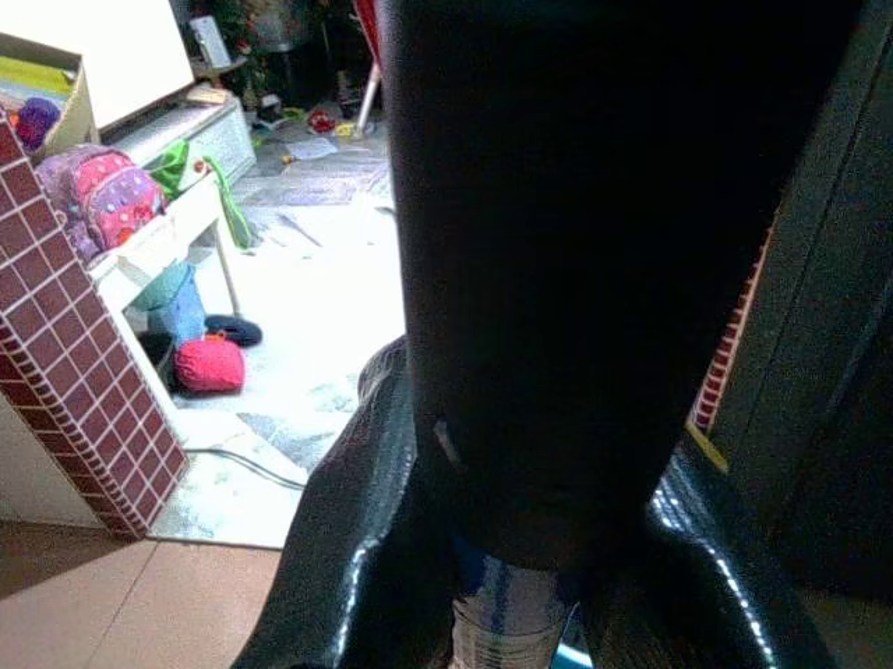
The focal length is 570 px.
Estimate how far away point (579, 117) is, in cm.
4.4
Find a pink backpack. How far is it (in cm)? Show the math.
Pixel: (106, 198)
Opposite edges: (80, 145), (127, 237)
Size in pixels = sqrt((127 - 80)^2 + (237 - 145)^2) = 103 px
Real size: about 17.9 cm
Depth = focal length * real size / size in pixels = 570 * 17.9 / 103 = 99.1 cm
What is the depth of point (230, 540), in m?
0.965
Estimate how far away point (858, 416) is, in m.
0.638
